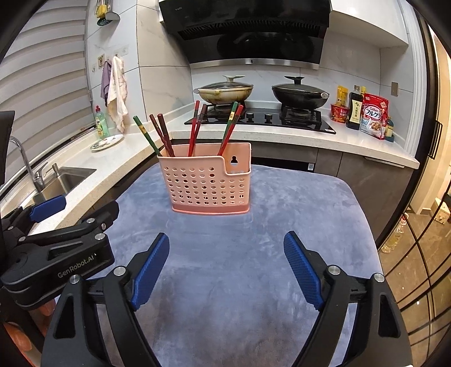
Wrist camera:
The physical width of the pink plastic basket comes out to 18 cm.
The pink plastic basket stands 14 cm high.
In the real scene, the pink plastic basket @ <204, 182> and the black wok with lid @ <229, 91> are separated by 65 cm, point to point.
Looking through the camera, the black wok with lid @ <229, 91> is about 79 cm away.
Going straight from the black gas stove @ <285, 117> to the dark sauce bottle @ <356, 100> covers 46 cm.
